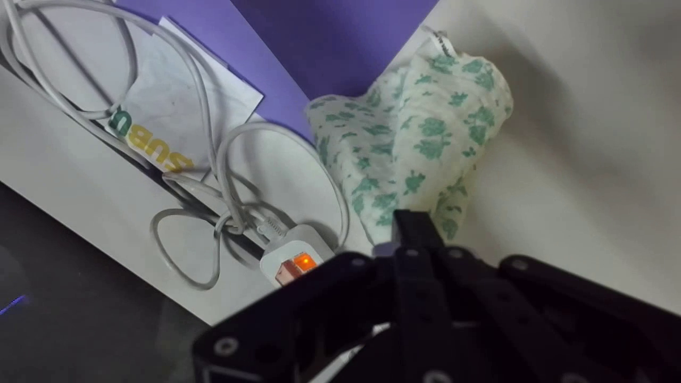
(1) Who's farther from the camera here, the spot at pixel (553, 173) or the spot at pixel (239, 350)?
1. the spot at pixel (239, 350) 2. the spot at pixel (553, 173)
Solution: 2
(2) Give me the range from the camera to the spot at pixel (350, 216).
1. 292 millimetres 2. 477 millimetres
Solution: 2
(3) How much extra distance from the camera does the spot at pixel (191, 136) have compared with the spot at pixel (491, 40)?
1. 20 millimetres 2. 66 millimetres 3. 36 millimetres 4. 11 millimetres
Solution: 2
